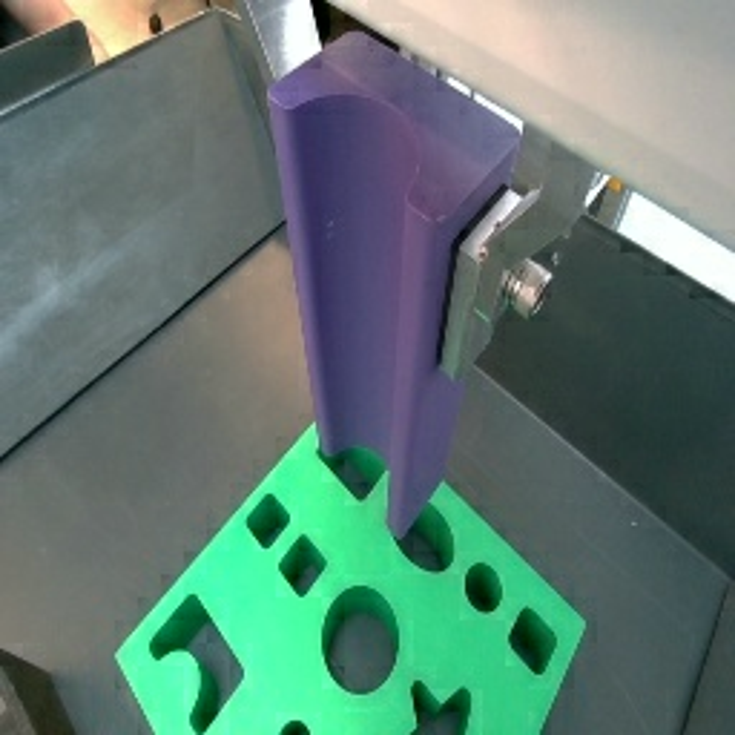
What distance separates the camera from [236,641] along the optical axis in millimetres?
300

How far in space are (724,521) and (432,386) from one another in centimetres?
34.6

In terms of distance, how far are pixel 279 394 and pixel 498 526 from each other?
0.226 meters

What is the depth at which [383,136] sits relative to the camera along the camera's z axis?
0.118 metres

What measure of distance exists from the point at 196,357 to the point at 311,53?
1.271ft

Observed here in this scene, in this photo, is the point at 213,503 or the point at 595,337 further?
the point at 213,503

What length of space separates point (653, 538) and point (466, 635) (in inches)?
7.76

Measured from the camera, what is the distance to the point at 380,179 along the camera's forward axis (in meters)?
0.126

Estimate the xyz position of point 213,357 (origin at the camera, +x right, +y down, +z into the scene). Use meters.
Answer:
(-0.155, -0.008, 0.478)

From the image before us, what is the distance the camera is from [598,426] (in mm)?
392

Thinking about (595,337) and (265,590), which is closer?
(265,590)

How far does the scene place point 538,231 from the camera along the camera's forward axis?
97mm

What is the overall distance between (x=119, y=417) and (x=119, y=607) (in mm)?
145

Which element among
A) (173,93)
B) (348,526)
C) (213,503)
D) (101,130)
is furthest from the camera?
(173,93)

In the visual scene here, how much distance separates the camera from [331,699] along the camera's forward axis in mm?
283

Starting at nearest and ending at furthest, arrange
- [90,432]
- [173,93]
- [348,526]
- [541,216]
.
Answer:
1. [541,216]
2. [348,526]
3. [90,432]
4. [173,93]

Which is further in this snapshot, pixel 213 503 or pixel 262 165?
pixel 262 165

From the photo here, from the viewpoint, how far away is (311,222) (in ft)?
0.453

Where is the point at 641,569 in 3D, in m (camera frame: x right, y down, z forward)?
(0.233, 0.126, 0.366)

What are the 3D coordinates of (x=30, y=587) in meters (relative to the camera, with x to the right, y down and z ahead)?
(-0.273, 0.137, 0.368)

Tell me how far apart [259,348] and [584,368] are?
316 millimetres

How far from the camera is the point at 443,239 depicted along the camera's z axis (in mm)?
99

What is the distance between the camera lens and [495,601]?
324 millimetres
